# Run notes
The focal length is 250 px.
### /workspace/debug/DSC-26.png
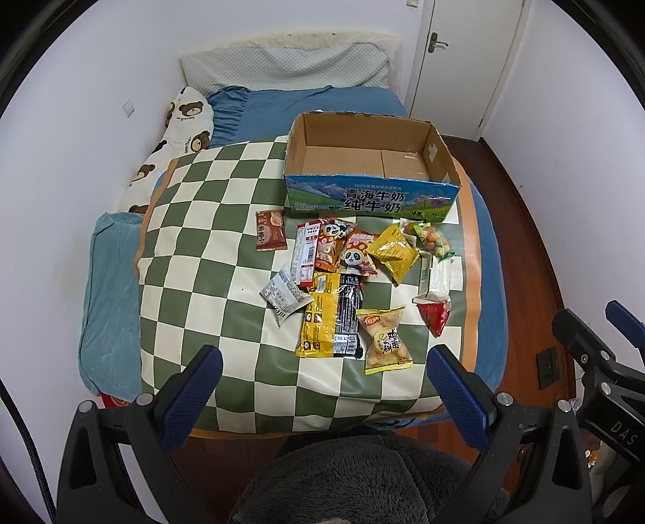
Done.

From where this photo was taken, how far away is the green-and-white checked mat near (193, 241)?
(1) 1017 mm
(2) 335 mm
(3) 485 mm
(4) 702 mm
3
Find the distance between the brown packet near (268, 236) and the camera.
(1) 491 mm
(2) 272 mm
1
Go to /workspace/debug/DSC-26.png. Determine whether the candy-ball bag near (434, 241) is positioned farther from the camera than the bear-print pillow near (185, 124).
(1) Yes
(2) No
2
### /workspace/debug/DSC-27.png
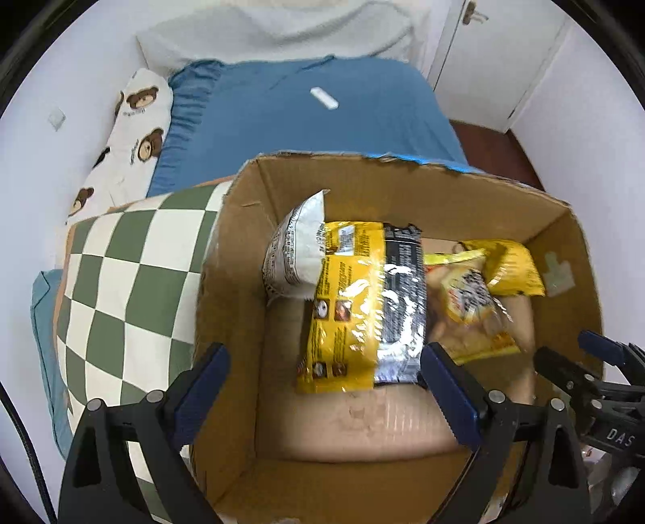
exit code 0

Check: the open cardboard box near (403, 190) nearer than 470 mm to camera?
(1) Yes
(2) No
1
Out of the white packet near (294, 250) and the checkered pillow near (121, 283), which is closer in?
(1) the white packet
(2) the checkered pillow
1
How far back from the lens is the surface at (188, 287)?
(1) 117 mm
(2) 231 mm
2
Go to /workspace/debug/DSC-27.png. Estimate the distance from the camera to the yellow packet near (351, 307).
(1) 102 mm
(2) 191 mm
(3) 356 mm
2
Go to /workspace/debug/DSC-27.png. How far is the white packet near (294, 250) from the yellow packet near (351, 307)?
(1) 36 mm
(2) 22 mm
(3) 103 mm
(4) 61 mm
4
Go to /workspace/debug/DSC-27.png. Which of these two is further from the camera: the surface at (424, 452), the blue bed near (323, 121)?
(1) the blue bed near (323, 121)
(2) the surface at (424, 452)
1
